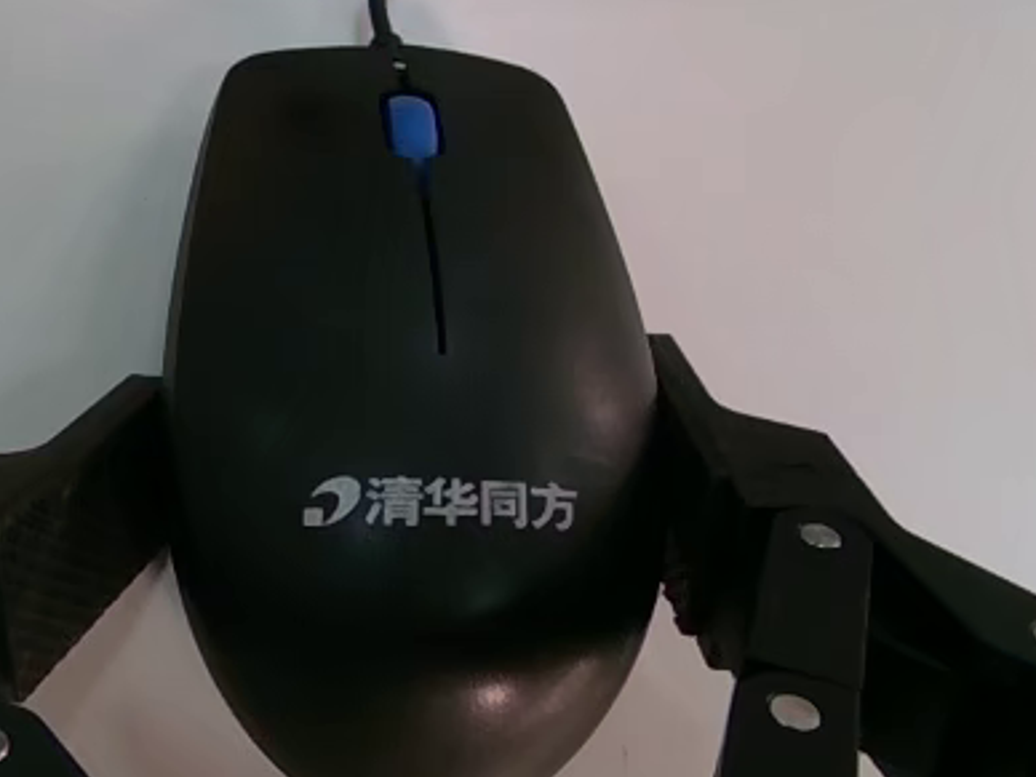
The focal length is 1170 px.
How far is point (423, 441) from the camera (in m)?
0.119
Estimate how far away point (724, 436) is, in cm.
12.8
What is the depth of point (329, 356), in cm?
12.5
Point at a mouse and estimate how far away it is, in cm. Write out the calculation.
Pixel: (407, 335)
Edge pixels: (171, 444), (651, 428)
Size in pixels = √((651 − 171)² + (444 − 428)²) = 480 px
Physical size ≈ 5.2 cm
Depth = focal length × physical size ÷ size in pixels = 1170 × 5.2 ÷ 480 = 12.7 cm
